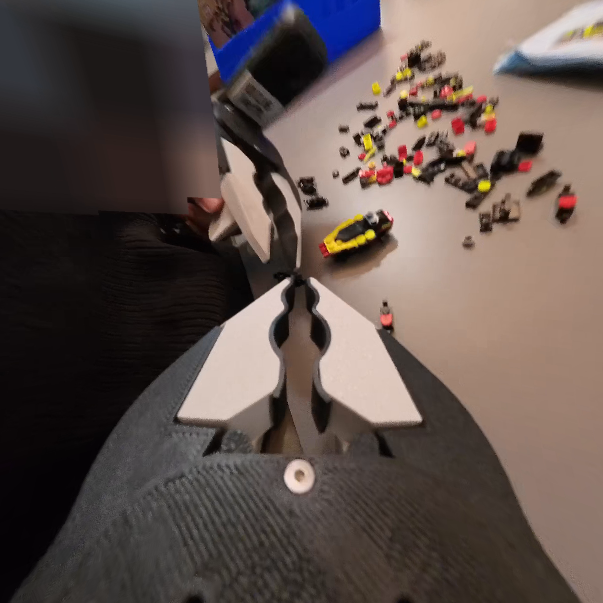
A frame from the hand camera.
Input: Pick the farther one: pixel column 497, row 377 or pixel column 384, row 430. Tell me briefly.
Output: Pixel column 497, row 377, by depth.
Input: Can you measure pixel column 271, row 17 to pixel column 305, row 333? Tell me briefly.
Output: approx 48.2 cm
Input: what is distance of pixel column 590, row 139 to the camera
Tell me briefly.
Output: I'd say 18.9 cm.
